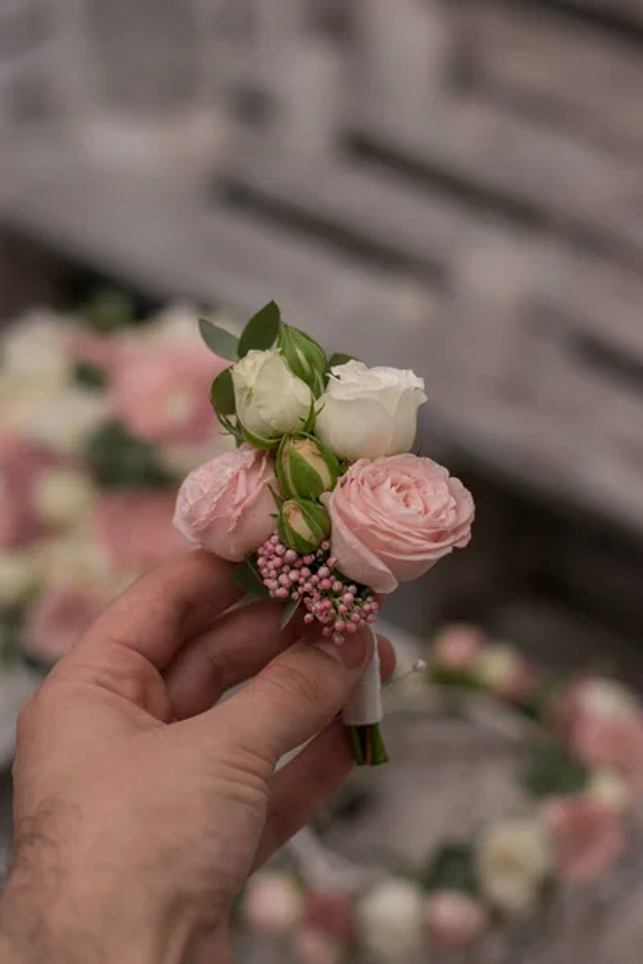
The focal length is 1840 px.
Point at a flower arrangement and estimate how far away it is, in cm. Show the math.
Position in the image: (322, 489)
Opposite edges: (261, 309), (383, 762)
Size in pixels = sqrt((383 - 261)**2 + (762 - 309)**2) = 469 px
Real size ~ 13.9 cm
Depth = focal length * real size / size in pixels = 1840 * 13.9 / 469 = 54.5 cm
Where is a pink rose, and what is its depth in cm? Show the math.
Position in the image: (396, 519)
Opposite edges: (333, 547), (465, 489)
Size in pixels = sqrt((465 - 333)**2 + (547 - 489)**2) = 144 px
Real size ~ 4.2 cm
Depth = focal length * real size / size in pixels = 1840 * 4.2 / 144 = 53.7 cm
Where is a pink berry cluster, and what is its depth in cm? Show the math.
Position in the image: (315, 588)
Opposite edges: (259, 548), (365, 624)
Size in pixels = sqrt((365 - 259)**2 + (624 - 548)**2) = 130 px
Real size ~ 3.9 cm
Depth = focal length * real size / size in pixels = 1840 * 3.9 / 130 = 55.2 cm
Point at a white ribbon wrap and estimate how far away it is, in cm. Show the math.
Position in the image: (367, 694)
Opposite edges: (359, 725), (376, 637)
Size in pixels = sqrt((376 - 359)**2 + (725 - 637)**2) = 90 px
Real size ~ 3.0 cm
Depth = focal length * real size / size in pixels = 1840 * 3.0 / 90 = 61.3 cm
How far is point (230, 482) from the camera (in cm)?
55.2
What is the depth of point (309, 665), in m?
0.553
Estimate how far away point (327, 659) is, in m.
0.560
